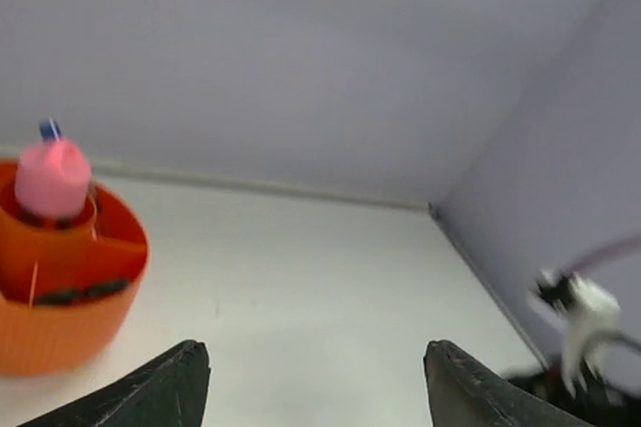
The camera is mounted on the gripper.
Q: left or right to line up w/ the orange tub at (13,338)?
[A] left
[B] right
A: [A]
